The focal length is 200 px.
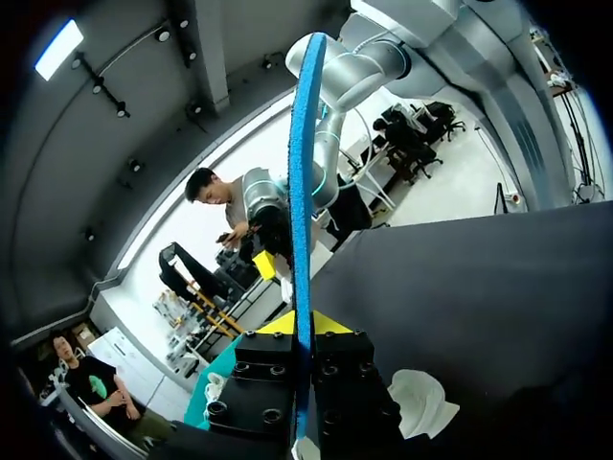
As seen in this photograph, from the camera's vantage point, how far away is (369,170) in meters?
3.274

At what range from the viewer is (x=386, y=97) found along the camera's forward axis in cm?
361.5

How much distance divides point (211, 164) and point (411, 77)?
3.089 m

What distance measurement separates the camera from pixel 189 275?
2.449m

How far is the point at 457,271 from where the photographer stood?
0.322 metres

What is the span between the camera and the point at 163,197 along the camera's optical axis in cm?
239.0

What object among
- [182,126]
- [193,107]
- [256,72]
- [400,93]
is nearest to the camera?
[400,93]

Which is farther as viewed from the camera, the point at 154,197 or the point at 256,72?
the point at 256,72

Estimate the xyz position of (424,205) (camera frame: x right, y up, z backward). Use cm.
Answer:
(150.2, 36.7, -220.8)

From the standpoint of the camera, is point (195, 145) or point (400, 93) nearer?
point (400, 93)

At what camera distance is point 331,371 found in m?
0.065

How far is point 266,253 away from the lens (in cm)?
29.5

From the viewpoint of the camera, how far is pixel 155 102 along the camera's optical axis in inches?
64.47

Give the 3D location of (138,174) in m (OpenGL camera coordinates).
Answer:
(-2.622, 0.942, -2.274)

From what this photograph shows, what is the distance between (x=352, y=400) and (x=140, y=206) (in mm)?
3445

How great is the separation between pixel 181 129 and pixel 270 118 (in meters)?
1.580

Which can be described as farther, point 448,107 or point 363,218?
point 448,107

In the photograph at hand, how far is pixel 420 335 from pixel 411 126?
319.2 cm

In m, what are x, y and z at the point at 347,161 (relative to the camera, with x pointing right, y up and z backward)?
(0.723, 1.259, -3.269)

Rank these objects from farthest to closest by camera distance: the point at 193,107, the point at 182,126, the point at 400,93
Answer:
the point at 182,126, the point at 193,107, the point at 400,93

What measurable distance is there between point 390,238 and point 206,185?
3.159ft

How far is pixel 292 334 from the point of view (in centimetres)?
8.4

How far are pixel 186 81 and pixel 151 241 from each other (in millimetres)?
2533
